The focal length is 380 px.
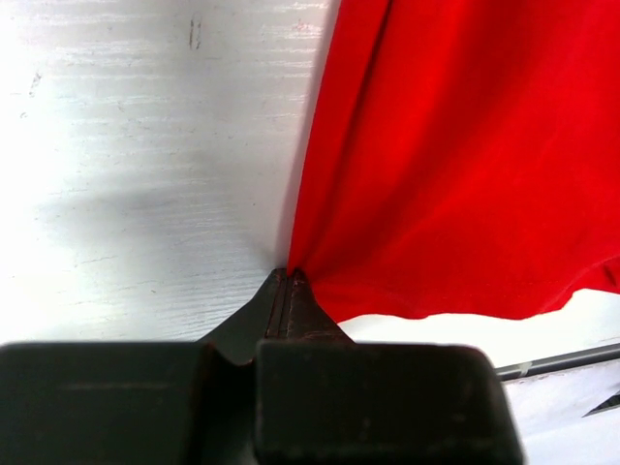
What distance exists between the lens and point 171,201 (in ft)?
0.386

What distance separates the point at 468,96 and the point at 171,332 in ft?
0.459

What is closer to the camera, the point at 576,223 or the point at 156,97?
the point at 156,97

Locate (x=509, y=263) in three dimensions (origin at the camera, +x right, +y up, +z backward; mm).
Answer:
(89, -12, -163)

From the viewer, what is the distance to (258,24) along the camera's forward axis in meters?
0.091

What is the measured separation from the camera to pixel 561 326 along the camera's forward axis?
23.0cm

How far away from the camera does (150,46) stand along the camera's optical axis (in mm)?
89

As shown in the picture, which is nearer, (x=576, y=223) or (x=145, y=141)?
(x=145, y=141)

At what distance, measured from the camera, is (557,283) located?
17.8 cm

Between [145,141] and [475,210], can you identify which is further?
[475,210]

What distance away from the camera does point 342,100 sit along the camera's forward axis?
10.6 centimetres

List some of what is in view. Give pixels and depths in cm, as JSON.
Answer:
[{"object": "red cloth", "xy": [465, 165], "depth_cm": 12.7}]

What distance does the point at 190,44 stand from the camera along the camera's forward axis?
9.1 cm

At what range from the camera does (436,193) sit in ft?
0.431

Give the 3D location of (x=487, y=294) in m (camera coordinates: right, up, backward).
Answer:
(0.086, -0.027, -0.175)

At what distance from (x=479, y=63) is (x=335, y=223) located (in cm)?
6.5

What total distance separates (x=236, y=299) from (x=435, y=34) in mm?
114

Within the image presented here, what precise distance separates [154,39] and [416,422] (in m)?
0.095
